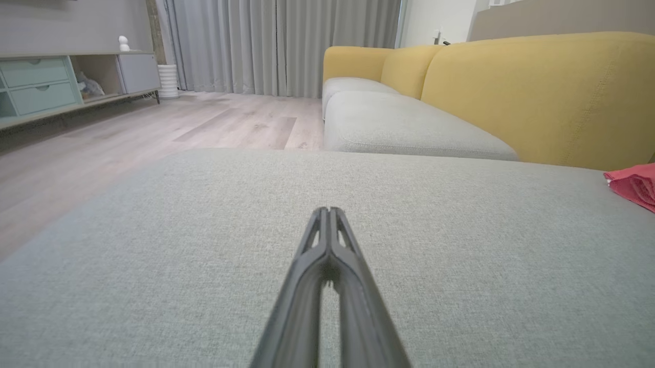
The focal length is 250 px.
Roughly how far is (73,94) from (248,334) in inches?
90.91

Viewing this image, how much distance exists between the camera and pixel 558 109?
2.160 feet

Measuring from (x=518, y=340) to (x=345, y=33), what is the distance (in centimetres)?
375.8

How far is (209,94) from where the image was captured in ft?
10.56

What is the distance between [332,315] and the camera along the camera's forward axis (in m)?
0.18

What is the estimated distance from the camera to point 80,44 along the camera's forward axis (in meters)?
1.92

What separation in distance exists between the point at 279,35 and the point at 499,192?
3.64 meters

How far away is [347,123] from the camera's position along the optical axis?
82.4cm

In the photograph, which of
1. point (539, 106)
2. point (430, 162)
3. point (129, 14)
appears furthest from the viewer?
point (129, 14)

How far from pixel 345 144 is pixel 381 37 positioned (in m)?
3.26

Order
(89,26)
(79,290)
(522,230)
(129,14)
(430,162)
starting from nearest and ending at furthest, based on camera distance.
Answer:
(79,290) < (522,230) < (430,162) < (89,26) < (129,14)

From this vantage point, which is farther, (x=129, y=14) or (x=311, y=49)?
(x=311, y=49)

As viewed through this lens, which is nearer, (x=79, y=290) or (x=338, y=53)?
(x=79, y=290)

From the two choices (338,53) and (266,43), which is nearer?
(338,53)

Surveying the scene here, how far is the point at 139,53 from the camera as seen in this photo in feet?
7.15

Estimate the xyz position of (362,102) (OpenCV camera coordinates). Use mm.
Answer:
(153, -401, 1090)

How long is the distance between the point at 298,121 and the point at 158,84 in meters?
1.55

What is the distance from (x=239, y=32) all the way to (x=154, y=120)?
1.92 meters

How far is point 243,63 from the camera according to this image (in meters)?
3.35

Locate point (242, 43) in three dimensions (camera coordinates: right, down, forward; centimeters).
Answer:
(-111.3, -199.4, 323.6)

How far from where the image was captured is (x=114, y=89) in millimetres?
2046

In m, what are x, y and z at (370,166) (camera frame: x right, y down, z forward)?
(0.069, -0.046, 0.404)

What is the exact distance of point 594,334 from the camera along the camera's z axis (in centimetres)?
17.5
